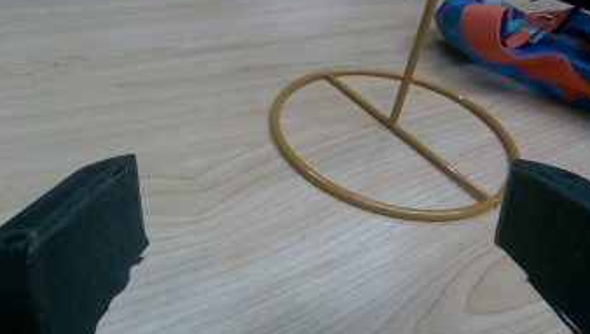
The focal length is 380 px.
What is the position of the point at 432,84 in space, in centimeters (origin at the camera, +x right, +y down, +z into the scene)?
(10.9, -6.6, 30.4)

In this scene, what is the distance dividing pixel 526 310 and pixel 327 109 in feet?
0.531

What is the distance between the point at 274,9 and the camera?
409 millimetres

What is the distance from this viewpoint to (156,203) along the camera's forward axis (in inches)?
7.25

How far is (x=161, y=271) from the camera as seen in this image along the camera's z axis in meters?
0.157

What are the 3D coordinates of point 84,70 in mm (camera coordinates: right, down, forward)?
(-155, -71, 272)

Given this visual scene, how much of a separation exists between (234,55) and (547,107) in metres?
0.256

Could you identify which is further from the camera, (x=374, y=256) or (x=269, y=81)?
(x=269, y=81)

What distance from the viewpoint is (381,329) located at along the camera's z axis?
0.487ft

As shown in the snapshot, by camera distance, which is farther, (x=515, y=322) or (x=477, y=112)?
(x=477, y=112)

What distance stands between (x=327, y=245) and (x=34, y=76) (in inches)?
9.38

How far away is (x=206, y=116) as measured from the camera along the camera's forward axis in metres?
0.244

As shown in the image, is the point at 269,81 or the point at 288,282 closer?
the point at 288,282

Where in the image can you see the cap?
(559,46)

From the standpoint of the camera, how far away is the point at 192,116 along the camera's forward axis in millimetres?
243

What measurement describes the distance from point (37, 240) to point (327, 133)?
0.650ft

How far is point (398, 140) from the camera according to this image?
24.5 cm

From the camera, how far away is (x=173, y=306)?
5.74 inches
